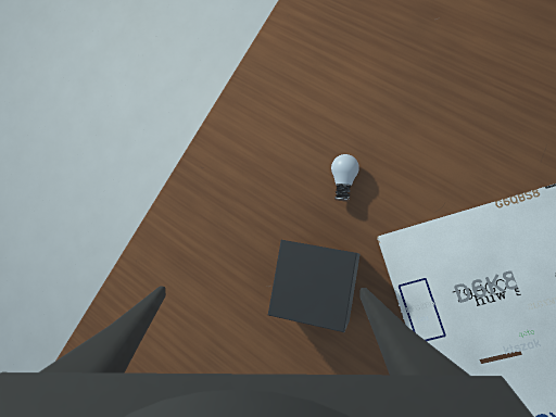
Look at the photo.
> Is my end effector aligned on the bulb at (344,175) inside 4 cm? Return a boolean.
False
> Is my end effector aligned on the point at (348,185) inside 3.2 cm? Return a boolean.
False
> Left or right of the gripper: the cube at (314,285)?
Right.
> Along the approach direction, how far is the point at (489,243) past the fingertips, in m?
The point at (489,243) is 0.100 m ahead.
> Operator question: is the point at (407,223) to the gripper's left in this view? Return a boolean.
False
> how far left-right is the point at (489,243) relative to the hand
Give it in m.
0.152 m to the right, more or less.
